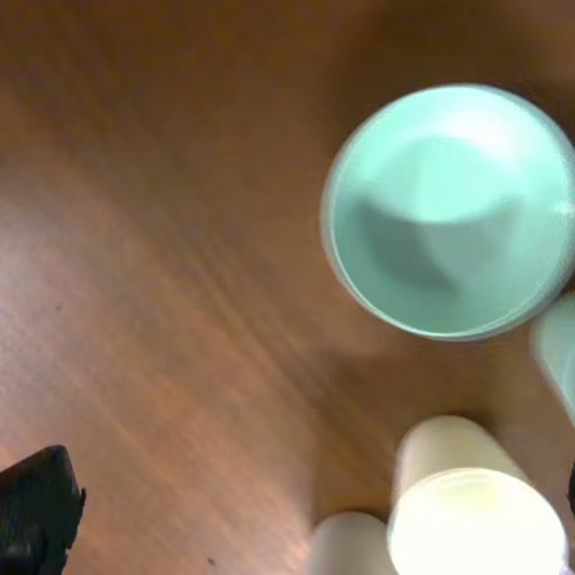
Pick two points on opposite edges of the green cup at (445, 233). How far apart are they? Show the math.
Actual size ~ 12.5 cm
Edges: (399, 326), (514, 95)
Apparent size = sqrt((514 - 399)**2 + (326 - 95)**2) = 258 px
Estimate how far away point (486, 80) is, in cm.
27.8
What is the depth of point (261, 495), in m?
0.333
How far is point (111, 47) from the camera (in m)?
0.289
